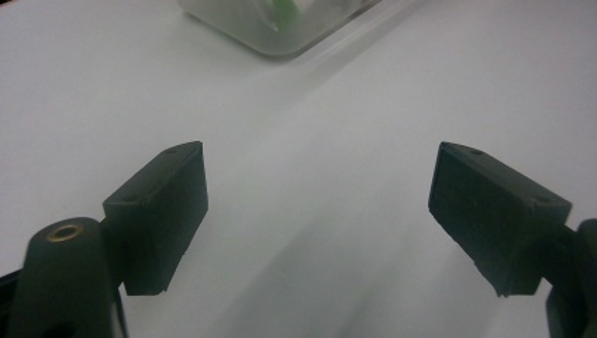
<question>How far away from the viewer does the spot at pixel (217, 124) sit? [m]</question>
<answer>Depth: 0.178 m.</answer>
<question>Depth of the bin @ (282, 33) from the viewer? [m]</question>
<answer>I'd say 0.187 m.</answer>
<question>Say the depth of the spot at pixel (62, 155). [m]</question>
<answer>0.171 m.</answer>
